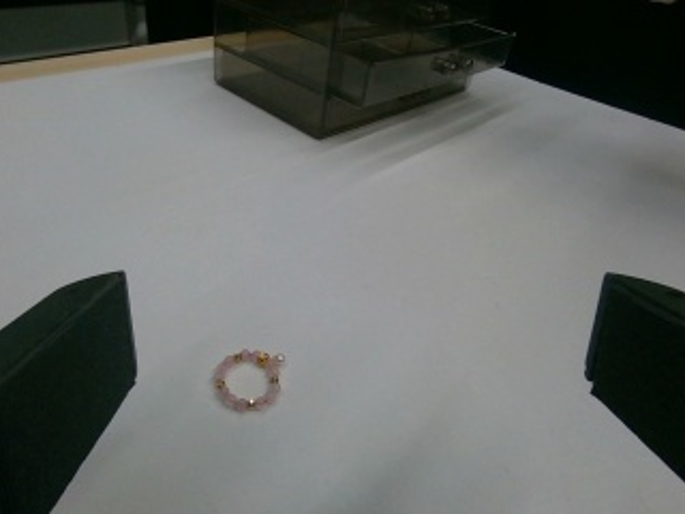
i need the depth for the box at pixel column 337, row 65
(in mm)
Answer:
Approximately 327 millimeters.
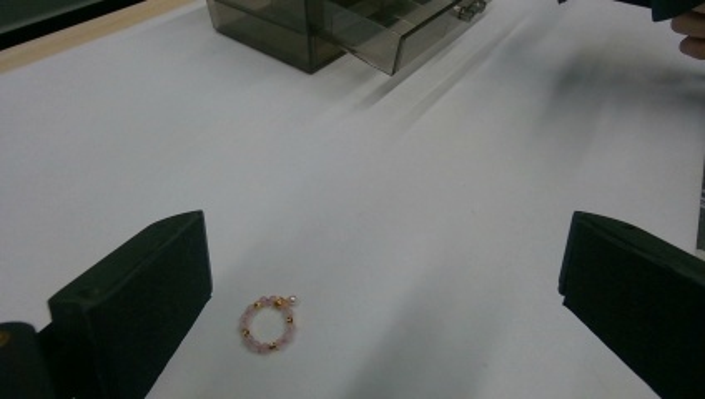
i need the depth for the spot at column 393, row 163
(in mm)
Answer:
Approximately 251 millimeters.
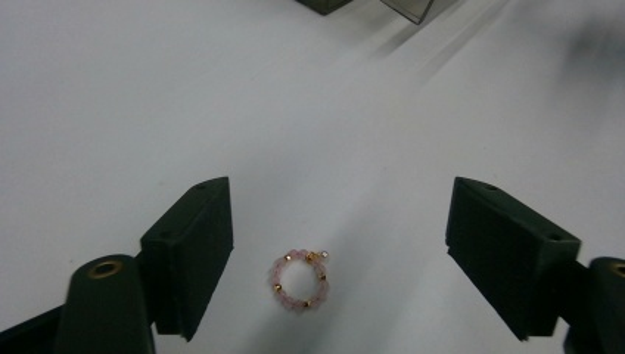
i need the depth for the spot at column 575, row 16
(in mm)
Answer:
Approximately 316 millimeters.
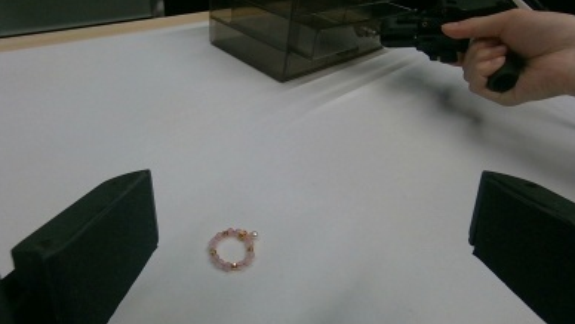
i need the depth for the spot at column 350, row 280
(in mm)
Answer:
Approximately 186 millimeters.
